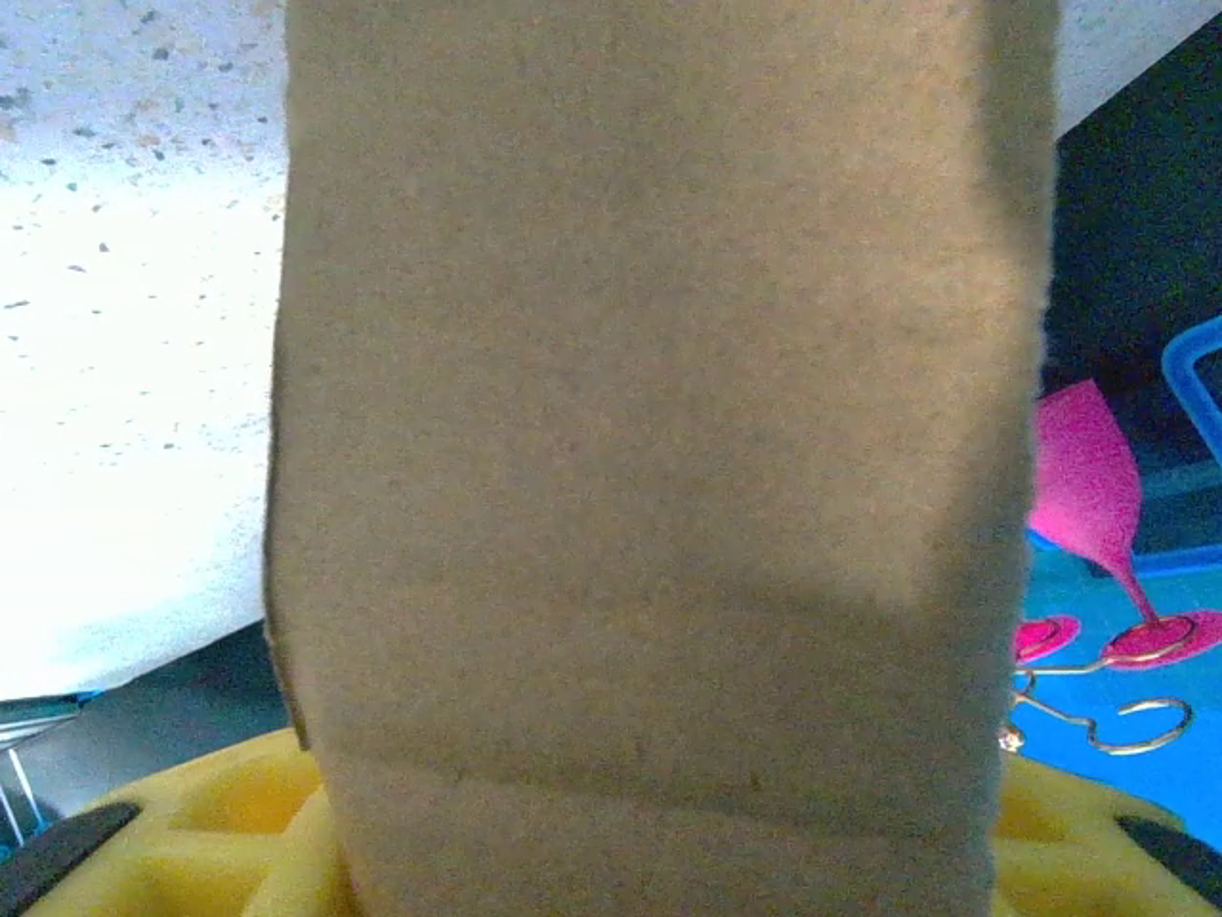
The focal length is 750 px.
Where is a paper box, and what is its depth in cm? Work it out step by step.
Pixel: (650, 478)
Edges: (272, 458), (1030, 458)
Size in pixels = 1030 - 272 = 758 px
True size ≈ 5.6 cm
Depth = focal length × true size / size in pixels = 750 × 5.6 / 758 = 5.5 cm
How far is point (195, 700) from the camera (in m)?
0.74
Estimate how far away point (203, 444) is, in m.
0.25
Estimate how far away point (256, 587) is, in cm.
55.1
